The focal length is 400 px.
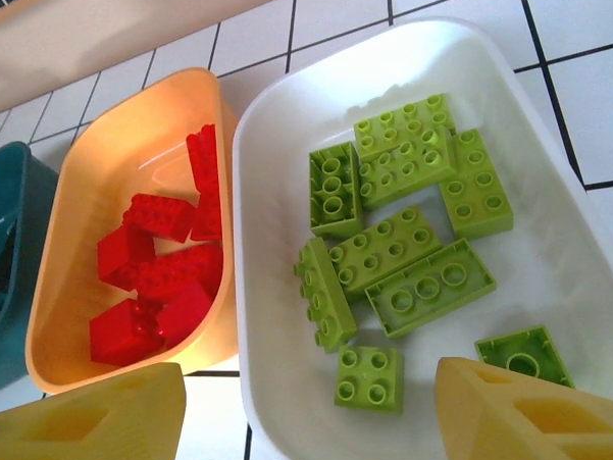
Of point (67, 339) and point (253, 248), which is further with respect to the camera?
point (67, 339)

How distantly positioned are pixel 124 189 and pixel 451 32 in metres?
0.31

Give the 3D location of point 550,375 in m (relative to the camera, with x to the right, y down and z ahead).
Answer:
(0.109, 0.065, 0.179)

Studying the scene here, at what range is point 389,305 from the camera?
23.0cm

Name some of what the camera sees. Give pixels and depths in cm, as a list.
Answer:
- white tub [268, 291]: 23.4 cm
- orange tub [125, 158]: 38.3 cm

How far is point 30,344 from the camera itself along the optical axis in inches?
10.21

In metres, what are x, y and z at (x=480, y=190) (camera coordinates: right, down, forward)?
(0.098, -0.022, 0.228)

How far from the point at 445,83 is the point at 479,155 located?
2.45 inches

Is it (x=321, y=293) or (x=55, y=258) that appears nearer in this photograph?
(x=321, y=293)

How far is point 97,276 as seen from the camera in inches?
12.98

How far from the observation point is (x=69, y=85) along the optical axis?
574 millimetres

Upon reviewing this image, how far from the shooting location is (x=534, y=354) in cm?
18.4

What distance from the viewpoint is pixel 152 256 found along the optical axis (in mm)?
330

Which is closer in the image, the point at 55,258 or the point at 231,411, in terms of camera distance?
the point at 231,411

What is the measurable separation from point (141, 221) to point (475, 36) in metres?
0.27

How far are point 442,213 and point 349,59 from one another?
118 millimetres

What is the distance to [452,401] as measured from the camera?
0.274ft

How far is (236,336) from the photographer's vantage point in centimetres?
24.4
